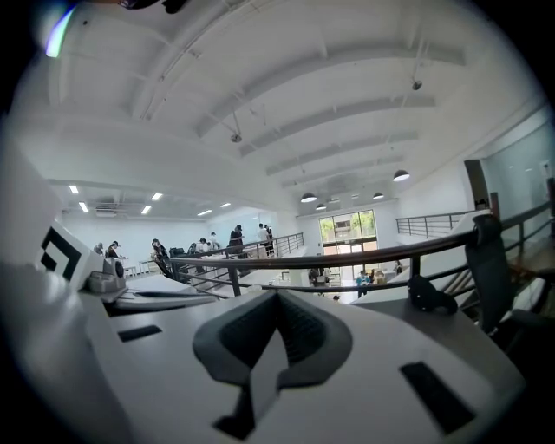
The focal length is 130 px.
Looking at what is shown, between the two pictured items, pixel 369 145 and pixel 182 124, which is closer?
pixel 182 124

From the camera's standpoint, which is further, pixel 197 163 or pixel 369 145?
pixel 369 145

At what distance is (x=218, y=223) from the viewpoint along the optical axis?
6.349 metres

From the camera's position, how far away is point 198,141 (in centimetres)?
240.2

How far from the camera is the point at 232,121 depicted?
2.376 metres

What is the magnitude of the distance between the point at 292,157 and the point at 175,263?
15.396ft

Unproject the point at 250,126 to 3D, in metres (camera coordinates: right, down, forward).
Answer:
(-0.678, -2.508, 2.796)

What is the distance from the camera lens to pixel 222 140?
9.579 feet

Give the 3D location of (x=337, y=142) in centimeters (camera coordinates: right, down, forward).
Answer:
(203.7, -281.8, 376.8)

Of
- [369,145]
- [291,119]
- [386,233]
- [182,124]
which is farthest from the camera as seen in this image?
[386,233]

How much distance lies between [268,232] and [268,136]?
3.739 meters

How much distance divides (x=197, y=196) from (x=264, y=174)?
321.8 centimetres

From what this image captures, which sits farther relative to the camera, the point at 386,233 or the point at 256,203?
the point at 386,233

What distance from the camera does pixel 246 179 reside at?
4113 millimetres

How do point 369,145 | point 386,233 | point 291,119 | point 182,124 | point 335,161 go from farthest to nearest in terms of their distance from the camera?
point 386,233
point 335,161
point 369,145
point 291,119
point 182,124

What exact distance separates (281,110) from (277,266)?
3348mm

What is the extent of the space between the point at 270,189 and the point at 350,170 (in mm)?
3613

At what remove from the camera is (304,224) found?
718.2 cm

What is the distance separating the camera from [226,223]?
622.9 centimetres

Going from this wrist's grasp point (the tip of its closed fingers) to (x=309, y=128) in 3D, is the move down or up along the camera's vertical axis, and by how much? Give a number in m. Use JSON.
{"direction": "up", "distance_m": 2.574}

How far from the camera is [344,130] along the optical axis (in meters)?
3.169

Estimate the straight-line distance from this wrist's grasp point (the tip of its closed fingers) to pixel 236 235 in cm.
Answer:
512.2

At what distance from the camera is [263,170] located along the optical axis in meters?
5.025

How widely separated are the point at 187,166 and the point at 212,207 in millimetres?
3914

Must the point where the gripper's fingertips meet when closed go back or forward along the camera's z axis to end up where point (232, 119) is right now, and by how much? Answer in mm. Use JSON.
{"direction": "forward", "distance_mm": 2192}

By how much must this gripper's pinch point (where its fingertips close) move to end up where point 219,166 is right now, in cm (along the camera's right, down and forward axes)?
(-151.6, -165.0, 304.3)

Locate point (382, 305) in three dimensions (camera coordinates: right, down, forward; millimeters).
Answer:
(563, 424, 526)
